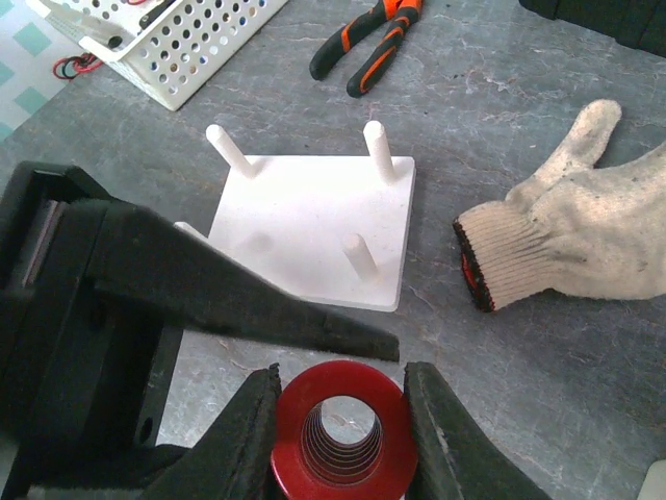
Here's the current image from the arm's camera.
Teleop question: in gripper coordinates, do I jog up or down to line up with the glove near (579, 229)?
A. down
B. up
A
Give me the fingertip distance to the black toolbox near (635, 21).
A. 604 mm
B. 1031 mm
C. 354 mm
C
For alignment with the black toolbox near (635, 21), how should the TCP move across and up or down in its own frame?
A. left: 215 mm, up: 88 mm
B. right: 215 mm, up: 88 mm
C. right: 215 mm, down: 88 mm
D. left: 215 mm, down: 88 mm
B
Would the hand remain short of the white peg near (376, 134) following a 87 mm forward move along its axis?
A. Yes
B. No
A
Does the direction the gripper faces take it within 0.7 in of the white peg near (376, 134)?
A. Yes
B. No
B
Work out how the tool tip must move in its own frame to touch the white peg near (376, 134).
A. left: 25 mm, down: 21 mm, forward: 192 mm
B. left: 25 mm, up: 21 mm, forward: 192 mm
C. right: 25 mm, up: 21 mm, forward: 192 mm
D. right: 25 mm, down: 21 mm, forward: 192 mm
C
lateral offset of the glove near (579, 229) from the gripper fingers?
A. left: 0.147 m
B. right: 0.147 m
B
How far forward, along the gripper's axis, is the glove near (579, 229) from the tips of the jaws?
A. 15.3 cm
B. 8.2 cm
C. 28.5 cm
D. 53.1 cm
A
